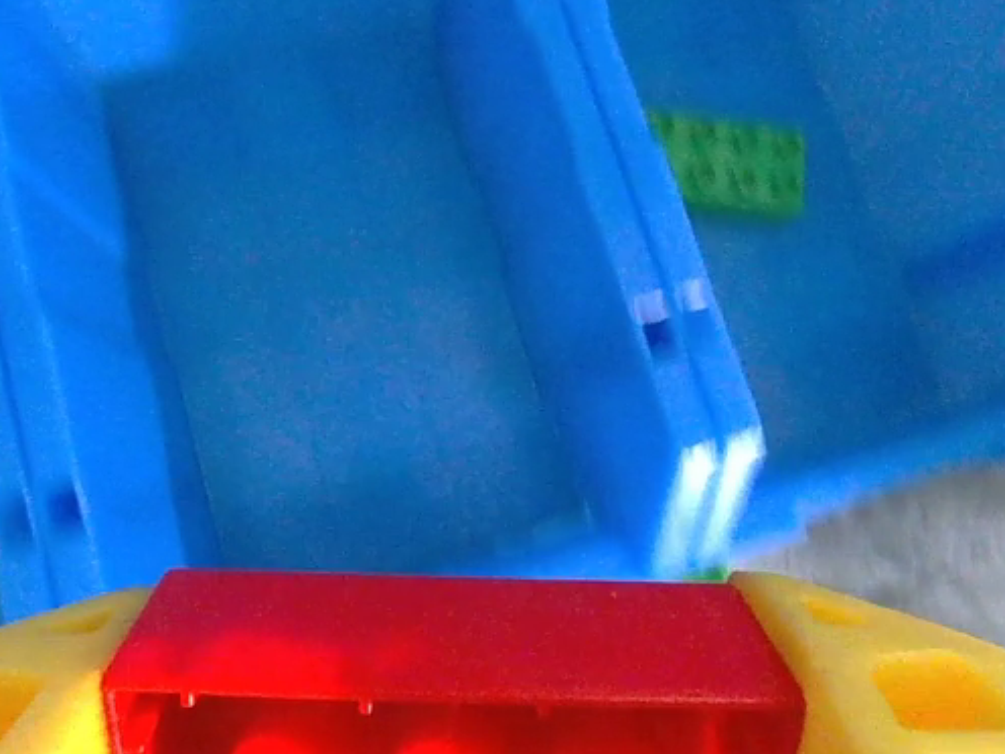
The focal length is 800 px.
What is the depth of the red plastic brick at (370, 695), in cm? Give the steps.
Real size: about 6.1 cm
Edges: (104, 695), (801, 695)
Size in the image = 801 - 104 = 697 px
Distance = focal length * real size / size in the image = 800 * 6.1 / 697 = 7.0 cm
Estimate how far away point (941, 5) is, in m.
0.263
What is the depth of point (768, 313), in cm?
30.6
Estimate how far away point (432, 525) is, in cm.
28.4
